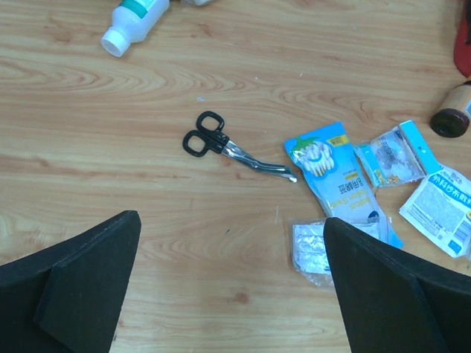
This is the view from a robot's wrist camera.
[request] how far do the fingers have to go forward to get to the scissors at <218, 143>
[reply] 20.8 cm
[request] whats the distance gripper tips -> the small blue-topped packet at <398, 159>
[reply] 34.1 cm
[request] If the gripper were to line up with the scissors at <218, 143>, would it shift left or right?
[reply] left
